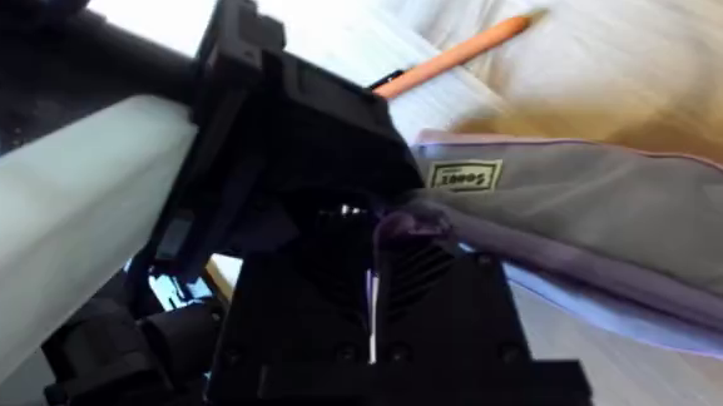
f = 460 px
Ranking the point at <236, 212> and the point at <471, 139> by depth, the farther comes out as the point at <471, 139>.
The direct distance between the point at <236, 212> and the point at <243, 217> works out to 1.3 centimetres.
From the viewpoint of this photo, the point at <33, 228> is 8.7 centimetres away.
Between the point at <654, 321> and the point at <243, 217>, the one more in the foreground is the point at <654, 321>.
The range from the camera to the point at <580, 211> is 18.9 centimetres.
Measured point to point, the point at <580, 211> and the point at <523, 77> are 10.6 centimetres apart.
